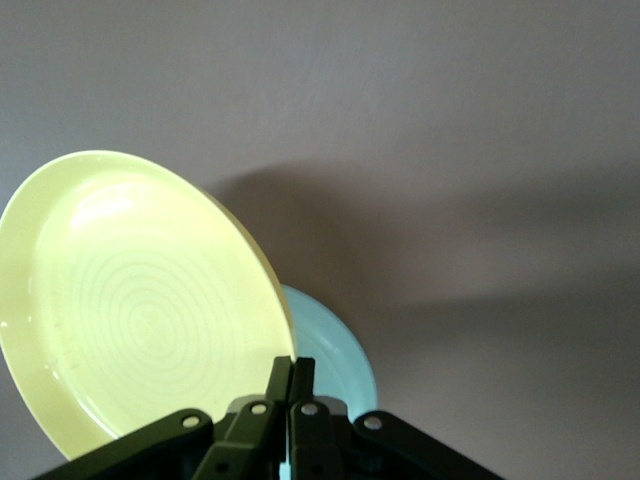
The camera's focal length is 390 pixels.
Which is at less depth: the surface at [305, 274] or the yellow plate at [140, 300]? The nearer one is the yellow plate at [140, 300].
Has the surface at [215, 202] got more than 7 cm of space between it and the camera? yes
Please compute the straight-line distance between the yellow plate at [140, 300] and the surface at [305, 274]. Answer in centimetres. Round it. 11 cm
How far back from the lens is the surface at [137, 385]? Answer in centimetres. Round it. Roughly 21 cm.
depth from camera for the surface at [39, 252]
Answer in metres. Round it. The surface at [39, 252] sits about 0.20 m away.
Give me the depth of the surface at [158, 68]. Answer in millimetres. About 268 mm from the camera.
